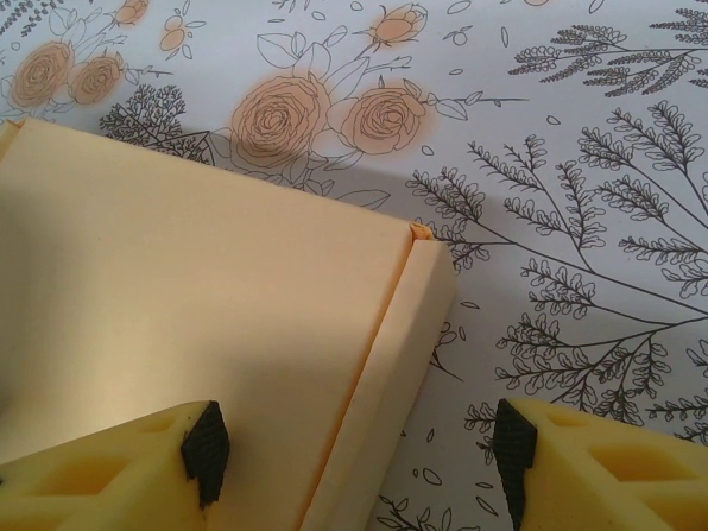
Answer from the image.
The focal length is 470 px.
1. Camera view: the cream paper box located at [146, 282] left or right of the gripper?
Left.
2. According to the camera on the gripper, do we move up or down to point at the cream paper box located at [146, 282]?
Up.
3. how far do the fingers have to go forward to get to the cream paper box located at [146, 282]
In meters, please.
Roughly 0.029 m.
